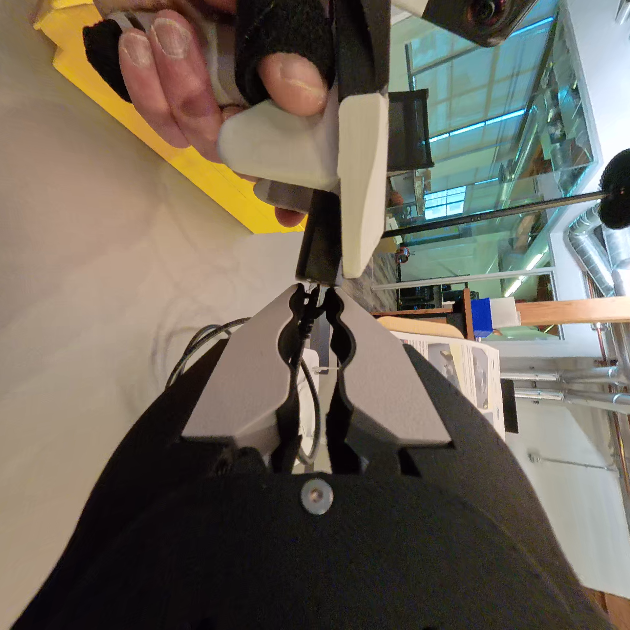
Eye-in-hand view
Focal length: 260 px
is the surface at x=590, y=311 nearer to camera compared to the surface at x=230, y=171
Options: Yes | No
No
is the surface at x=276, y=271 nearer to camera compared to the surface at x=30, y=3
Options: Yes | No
No
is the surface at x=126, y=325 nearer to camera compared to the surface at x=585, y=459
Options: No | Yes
Yes
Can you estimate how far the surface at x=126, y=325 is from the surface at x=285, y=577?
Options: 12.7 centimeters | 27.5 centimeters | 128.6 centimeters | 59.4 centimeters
27.5 centimeters
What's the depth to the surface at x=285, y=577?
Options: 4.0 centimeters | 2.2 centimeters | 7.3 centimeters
4.0 centimeters
